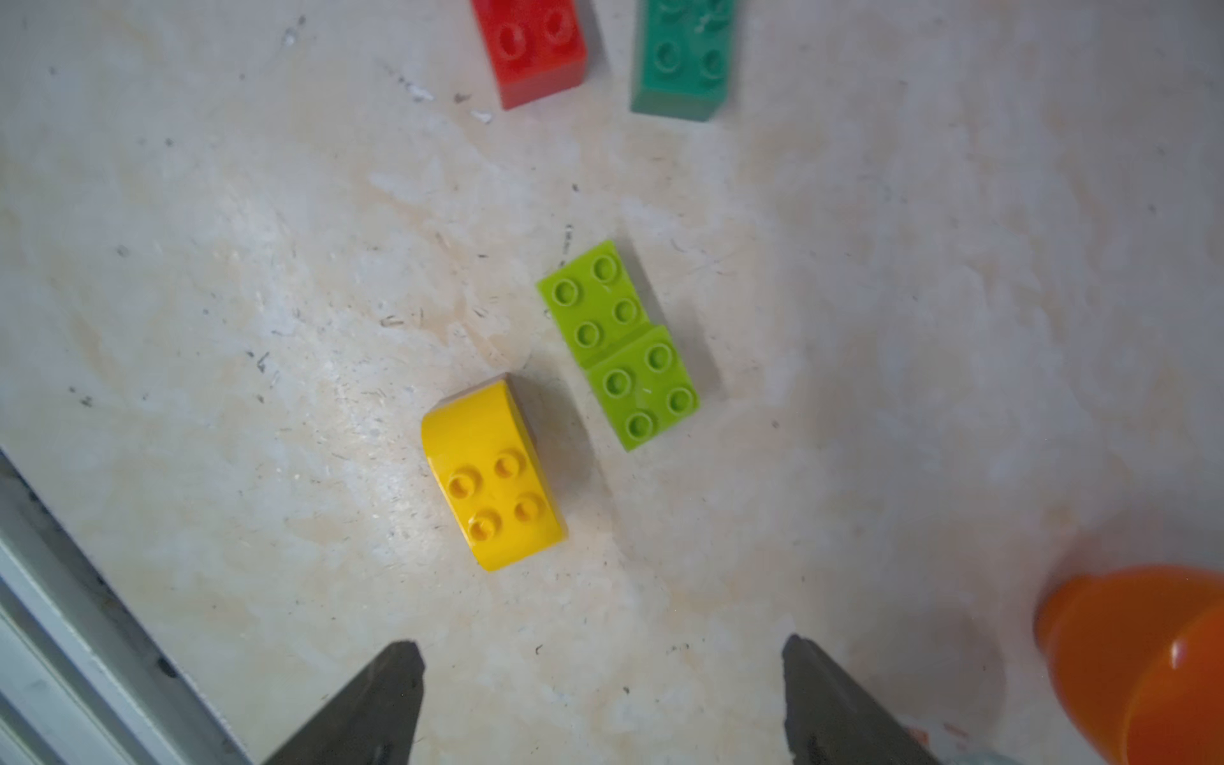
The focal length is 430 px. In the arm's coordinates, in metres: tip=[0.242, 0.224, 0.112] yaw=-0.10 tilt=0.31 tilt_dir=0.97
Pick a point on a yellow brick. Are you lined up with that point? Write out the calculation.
Yellow brick: at (482, 458)
Spot straight below the gripper: (574, 481)
Offset right in the image ≈ -0.034 m
Offset up in the image ≈ 0.023 m
Image right, in the arm's axes = (cos(yaw), sin(yaw)) = (cos(-0.10), sin(-0.10)) = (0.995, -0.100)
Image up, in the arm's axes = (-sin(yaw), cos(yaw)) = (0.100, 0.995)
Move = offset right × image right + offset up × image up = -0.034 × (0.995, -0.100) + 0.023 × (0.100, 0.995) = (-0.032, 0.026) m
New position = tip + move = (0.242, 0.224) + (-0.032, 0.026) = (0.210, 0.250) m
Distance to move = √((-0.032)² + 0.026²) = 0.041 m
Lined up (within 0.02 m)? 0.041 ≥ 0.02, so no
